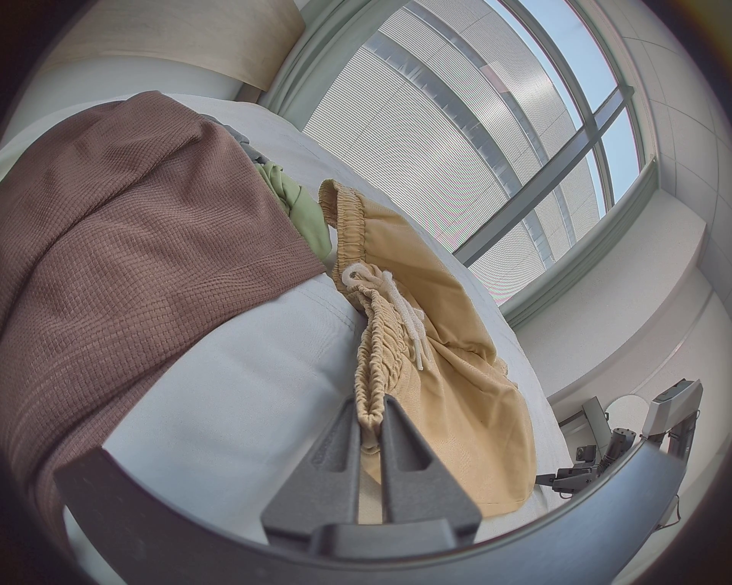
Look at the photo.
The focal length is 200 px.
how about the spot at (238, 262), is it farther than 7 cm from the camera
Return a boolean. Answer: True
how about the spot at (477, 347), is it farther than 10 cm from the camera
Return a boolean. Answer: True
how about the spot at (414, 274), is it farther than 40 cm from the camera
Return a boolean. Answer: False
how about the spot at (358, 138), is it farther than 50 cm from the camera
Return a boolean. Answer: True
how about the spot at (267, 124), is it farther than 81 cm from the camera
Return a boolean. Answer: False
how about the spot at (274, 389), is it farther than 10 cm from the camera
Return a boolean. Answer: False
